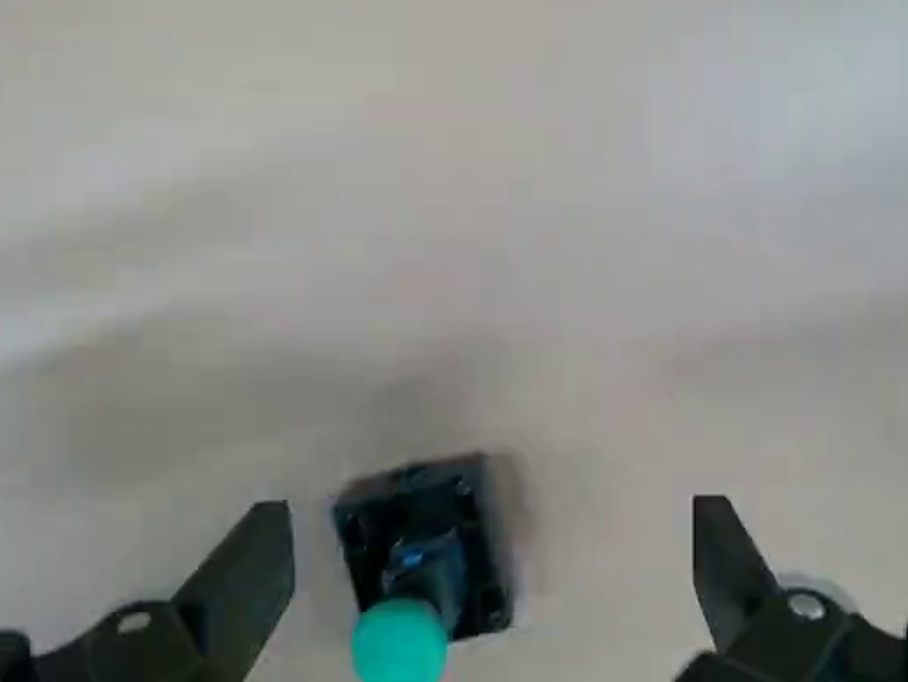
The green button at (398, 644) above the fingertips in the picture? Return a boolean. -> false
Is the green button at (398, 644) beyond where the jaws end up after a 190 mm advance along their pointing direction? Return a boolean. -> false
